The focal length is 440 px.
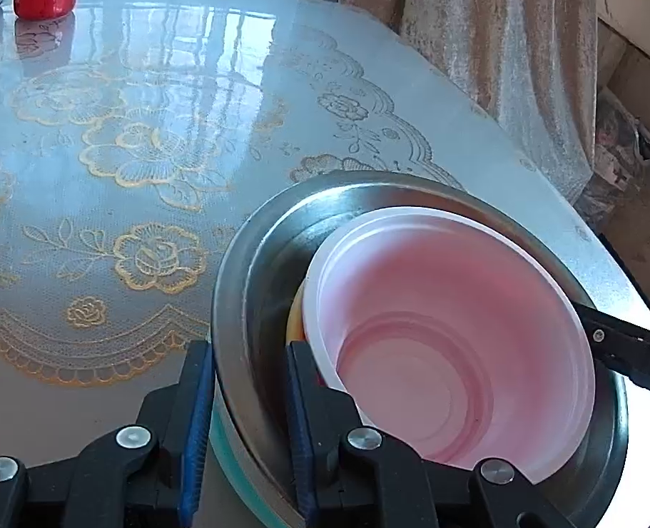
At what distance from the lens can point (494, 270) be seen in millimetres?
181

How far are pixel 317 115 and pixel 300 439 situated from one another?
0.390 m

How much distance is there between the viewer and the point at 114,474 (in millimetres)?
63

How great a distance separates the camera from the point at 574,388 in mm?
144

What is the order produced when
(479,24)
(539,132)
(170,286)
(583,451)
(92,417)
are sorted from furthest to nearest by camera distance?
(539,132)
(479,24)
(170,286)
(92,417)
(583,451)

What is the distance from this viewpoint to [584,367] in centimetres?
14.8

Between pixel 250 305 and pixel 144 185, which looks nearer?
pixel 250 305

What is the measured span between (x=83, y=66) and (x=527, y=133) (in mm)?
1183

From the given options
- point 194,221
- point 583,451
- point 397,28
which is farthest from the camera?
point 397,28

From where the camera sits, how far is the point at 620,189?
174.9cm

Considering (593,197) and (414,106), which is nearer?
(414,106)

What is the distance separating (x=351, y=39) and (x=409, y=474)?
70.0 centimetres

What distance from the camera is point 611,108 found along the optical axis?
164.9 centimetres

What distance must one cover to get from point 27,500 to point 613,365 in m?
0.196

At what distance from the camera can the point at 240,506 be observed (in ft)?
0.569

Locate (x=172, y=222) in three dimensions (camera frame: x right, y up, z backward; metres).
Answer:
(-0.098, 0.026, -0.270)

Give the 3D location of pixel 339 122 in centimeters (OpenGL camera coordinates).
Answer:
(1.7, 14.3, -43.0)

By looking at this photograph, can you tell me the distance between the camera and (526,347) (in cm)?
17.1

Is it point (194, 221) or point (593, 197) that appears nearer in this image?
point (194, 221)

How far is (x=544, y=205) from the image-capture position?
1.529ft

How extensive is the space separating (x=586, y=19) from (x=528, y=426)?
4.556ft

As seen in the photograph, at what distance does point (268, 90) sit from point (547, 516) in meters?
0.447

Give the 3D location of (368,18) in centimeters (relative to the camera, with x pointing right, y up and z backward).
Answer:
(10.6, 49.1, -79.0)
